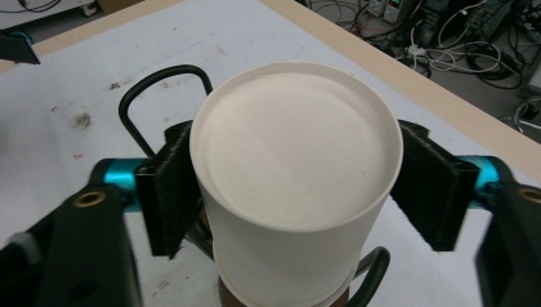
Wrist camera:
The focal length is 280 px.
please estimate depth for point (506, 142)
31.2 centimeters

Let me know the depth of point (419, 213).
8.8 centimeters

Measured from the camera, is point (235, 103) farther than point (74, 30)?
No

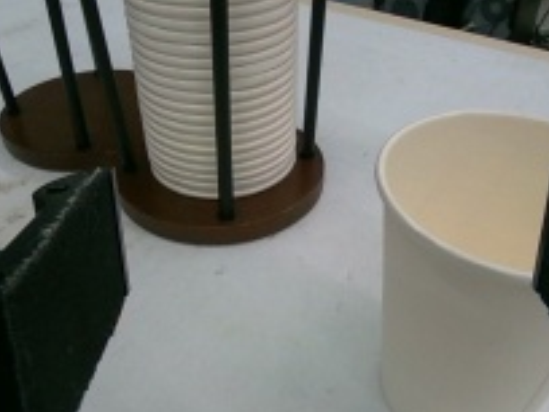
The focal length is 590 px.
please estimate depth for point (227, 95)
23.2 centimeters

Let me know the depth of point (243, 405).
19.9 centimeters

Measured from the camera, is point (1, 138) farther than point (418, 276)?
Yes

